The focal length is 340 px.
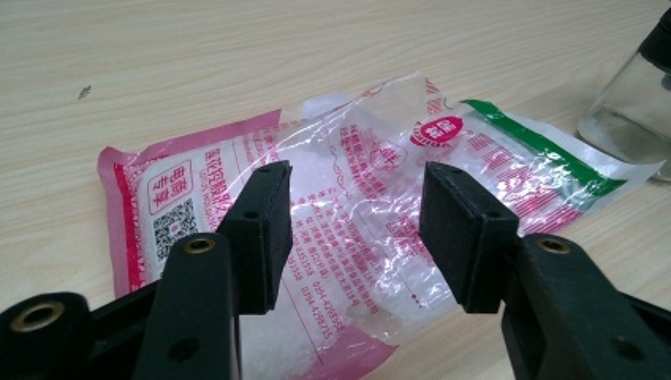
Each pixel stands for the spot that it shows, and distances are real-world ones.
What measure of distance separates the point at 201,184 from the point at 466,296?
0.118 metres

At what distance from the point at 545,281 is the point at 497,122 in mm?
133

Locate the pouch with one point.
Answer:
[372, 197]

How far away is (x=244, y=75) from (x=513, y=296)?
0.823 ft

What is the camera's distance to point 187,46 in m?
0.288

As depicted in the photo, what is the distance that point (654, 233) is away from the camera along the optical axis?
204mm

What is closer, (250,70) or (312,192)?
(312,192)

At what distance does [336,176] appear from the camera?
0.162 metres

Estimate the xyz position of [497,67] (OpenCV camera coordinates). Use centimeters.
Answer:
(15.0, -11.2, 31.2)

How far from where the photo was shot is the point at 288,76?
27.3 cm

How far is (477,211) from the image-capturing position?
78mm

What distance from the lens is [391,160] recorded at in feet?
0.560

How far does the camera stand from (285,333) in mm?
126

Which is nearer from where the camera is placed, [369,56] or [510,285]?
[510,285]

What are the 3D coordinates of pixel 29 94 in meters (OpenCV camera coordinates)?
(-0.209, -0.065, 0.233)

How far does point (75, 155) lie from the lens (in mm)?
202

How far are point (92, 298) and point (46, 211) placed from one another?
0.062 metres
